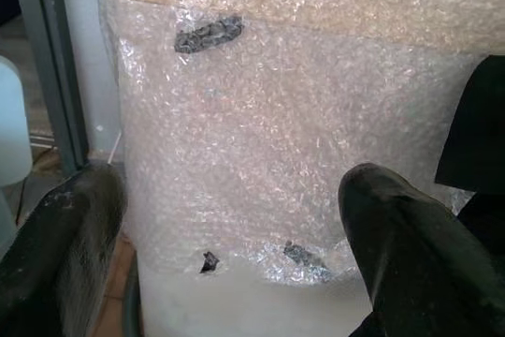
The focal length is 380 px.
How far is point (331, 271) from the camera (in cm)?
35.1
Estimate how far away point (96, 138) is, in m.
1.06
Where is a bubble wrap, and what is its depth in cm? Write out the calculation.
Position in the image: (246, 129)
Edges: (122, 111), (454, 111)
Span in the image = 454 - 122 = 332 px
True span ≈ 26.7 cm
Distance = focal length × true span / span in the image = 380 × 26.7 / 332 = 30.6 cm
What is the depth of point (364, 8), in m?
0.25
